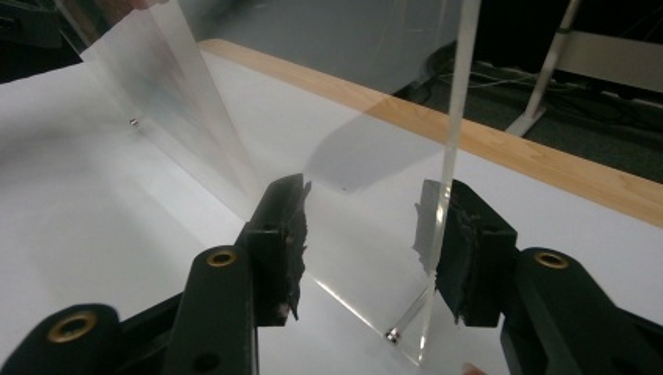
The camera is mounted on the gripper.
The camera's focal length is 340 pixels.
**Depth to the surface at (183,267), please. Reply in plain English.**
Roughly 21.5 cm from the viewpoint.

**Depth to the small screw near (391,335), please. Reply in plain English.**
Roughly 17.4 cm from the viewpoint.

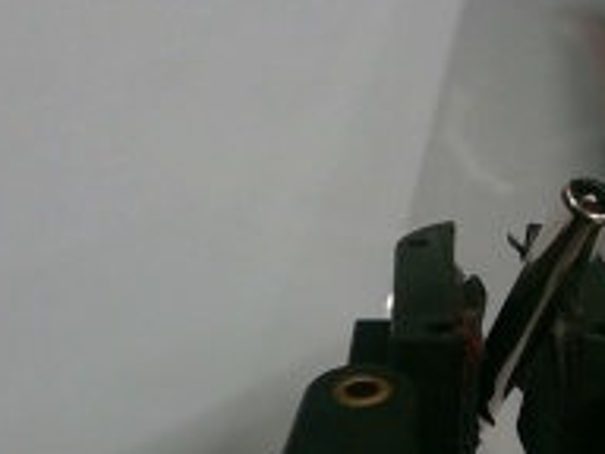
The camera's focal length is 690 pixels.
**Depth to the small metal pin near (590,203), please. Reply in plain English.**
Roughly 7.3 cm from the viewpoint.

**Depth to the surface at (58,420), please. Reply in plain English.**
Roughly 15.5 cm from the viewpoint.

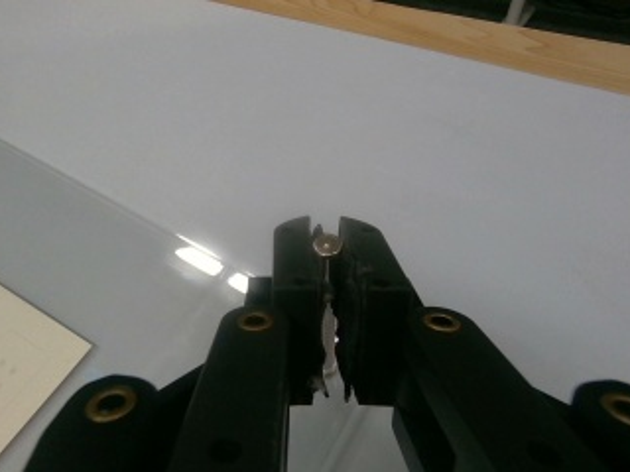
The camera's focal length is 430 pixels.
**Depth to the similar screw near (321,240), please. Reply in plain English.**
Roughly 9.6 cm from the viewpoint.

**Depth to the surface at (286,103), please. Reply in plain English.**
Roughly 23.6 cm from the viewpoint.

